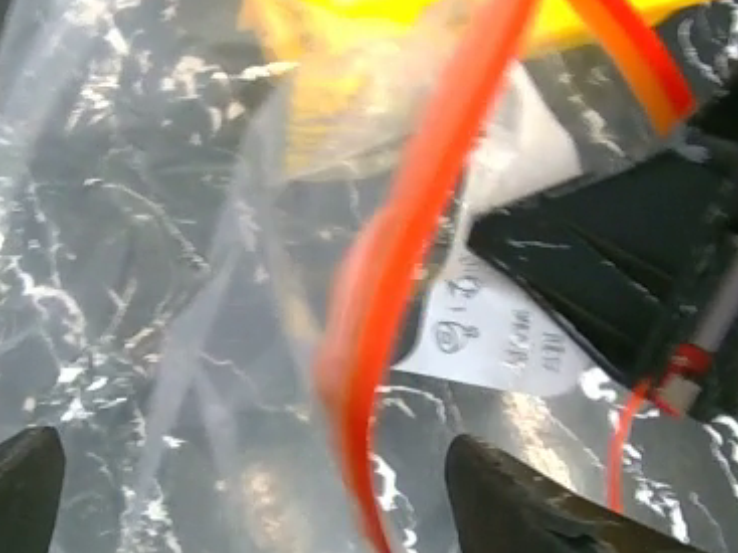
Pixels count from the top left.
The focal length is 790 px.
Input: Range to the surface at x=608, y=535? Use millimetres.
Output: 101 millimetres
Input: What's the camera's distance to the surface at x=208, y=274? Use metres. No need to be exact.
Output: 0.35 metres
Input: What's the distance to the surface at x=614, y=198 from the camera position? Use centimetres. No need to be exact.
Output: 22 centimetres
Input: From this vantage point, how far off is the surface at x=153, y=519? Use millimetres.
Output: 319 millimetres
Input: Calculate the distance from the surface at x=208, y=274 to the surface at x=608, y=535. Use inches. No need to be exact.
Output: 11 inches
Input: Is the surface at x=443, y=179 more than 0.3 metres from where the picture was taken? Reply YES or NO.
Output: NO
